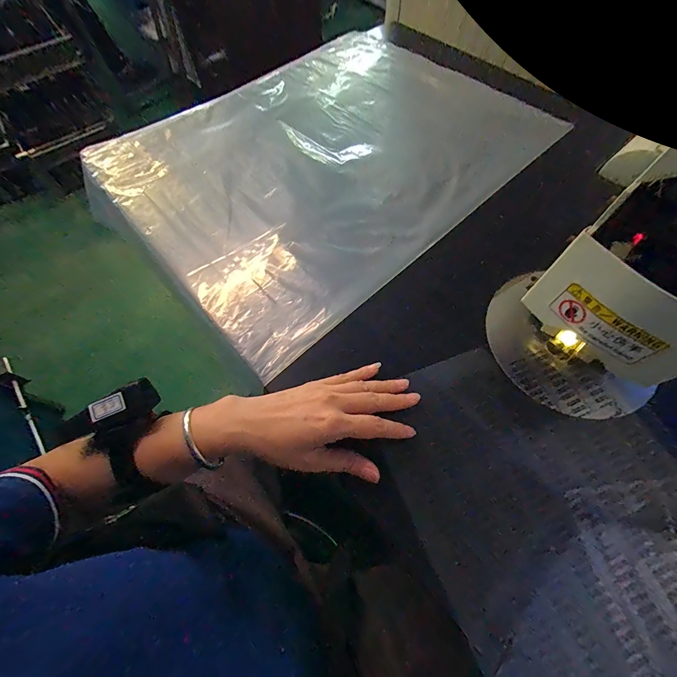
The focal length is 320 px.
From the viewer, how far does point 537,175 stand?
45.4cm

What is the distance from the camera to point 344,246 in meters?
0.409

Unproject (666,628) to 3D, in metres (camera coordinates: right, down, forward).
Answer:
(0.247, 0.218, 0.240)

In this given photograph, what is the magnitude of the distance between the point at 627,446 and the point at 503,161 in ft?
1.340

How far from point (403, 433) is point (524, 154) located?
465mm

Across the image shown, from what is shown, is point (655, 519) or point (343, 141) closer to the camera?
point (655, 519)

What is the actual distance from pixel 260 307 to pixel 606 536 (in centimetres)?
39.0

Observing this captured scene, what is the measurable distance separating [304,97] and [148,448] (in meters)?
0.637

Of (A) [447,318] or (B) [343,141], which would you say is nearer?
(A) [447,318]

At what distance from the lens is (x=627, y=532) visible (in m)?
0.268

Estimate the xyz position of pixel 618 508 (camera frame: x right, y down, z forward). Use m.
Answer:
(0.242, 0.147, 0.276)

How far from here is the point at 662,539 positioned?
0.265 meters

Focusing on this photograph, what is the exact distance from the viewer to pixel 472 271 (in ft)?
1.285

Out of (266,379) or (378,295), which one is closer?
(266,379)

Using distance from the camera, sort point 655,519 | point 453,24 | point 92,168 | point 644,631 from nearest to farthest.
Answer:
point 644,631 → point 655,519 → point 92,168 → point 453,24

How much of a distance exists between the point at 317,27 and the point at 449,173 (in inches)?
84.88

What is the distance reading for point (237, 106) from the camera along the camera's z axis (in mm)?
562

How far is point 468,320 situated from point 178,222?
40.2 centimetres

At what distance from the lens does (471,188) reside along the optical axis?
0.452 meters

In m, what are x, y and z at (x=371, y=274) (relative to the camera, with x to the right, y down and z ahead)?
(0.040, -0.078, 0.388)

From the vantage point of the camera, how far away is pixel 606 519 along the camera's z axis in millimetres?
273

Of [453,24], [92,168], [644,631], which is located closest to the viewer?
[644,631]

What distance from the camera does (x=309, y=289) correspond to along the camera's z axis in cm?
38.1
